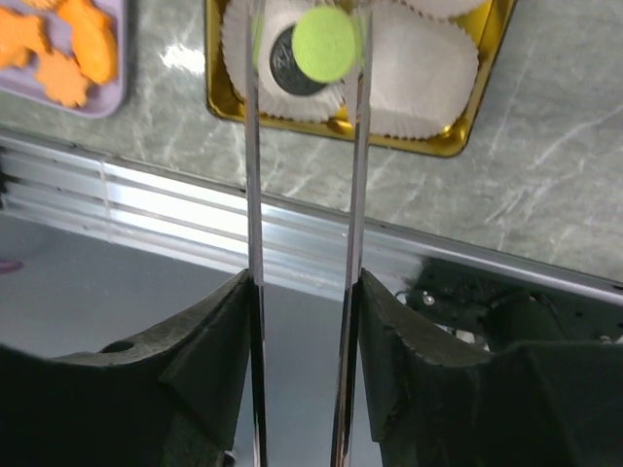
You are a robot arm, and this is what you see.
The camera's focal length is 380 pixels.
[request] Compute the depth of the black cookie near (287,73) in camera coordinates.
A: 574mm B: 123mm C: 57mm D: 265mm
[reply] D
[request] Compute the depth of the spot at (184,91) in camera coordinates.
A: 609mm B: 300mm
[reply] B
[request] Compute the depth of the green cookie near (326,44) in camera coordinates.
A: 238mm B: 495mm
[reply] A
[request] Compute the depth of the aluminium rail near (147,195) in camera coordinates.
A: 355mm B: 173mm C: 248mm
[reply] A
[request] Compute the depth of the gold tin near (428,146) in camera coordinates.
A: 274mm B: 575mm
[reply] A
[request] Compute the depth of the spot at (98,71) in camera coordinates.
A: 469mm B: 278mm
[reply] B
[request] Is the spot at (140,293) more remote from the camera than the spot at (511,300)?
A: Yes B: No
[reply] A
